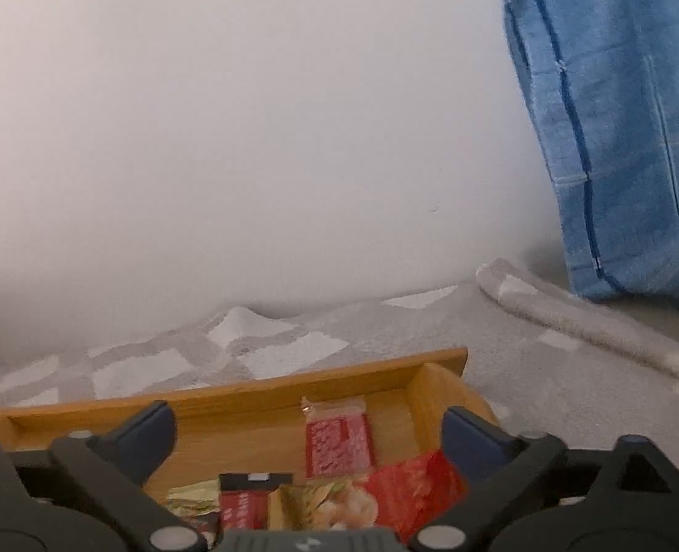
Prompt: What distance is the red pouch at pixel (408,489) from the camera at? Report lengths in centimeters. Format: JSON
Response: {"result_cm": 16.1}

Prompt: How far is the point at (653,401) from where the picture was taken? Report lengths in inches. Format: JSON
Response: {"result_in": 9.0}

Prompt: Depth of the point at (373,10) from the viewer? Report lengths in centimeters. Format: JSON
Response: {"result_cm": 39.5}

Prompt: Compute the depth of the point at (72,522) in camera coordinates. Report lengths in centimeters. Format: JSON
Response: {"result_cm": 5.2}

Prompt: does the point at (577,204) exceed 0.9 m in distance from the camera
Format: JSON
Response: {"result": false}

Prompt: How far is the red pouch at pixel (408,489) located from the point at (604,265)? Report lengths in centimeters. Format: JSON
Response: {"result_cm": 31.6}

